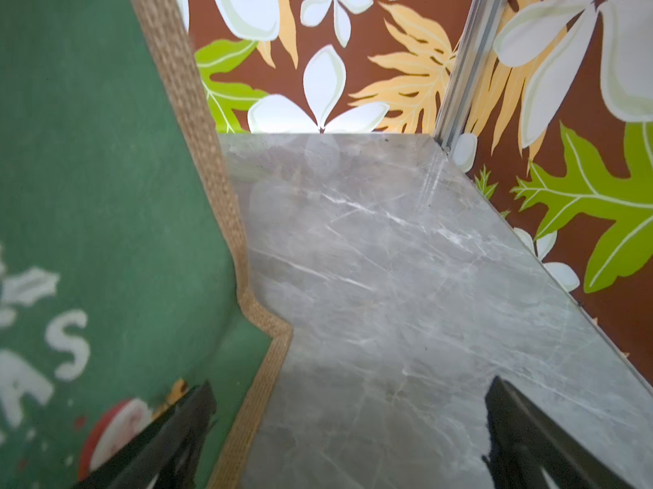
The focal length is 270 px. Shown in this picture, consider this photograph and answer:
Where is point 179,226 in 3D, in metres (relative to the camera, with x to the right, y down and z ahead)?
(-0.059, -0.007, 0.116)

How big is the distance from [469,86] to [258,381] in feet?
1.574

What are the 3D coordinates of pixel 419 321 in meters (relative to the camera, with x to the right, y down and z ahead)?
(0.074, 0.057, 0.213)

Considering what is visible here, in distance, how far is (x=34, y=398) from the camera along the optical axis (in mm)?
80

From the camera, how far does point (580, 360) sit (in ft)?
0.637

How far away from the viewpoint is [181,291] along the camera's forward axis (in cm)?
12.4

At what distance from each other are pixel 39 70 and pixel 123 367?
88mm

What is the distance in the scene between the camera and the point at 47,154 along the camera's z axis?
75 millimetres

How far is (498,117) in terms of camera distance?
384 millimetres

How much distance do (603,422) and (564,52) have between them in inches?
13.11

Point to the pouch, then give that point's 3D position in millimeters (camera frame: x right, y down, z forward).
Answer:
(81, 169), at (-69, -20, 82)

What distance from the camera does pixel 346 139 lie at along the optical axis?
0.423m

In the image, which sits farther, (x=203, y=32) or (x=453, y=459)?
(x=203, y=32)

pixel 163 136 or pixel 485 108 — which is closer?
pixel 163 136

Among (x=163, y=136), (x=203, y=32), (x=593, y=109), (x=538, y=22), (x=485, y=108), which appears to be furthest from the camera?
(x=485, y=108)

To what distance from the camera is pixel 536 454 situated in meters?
0.069

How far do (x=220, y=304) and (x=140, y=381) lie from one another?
0.157 ft

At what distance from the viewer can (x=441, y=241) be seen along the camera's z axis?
27.7 centimetres
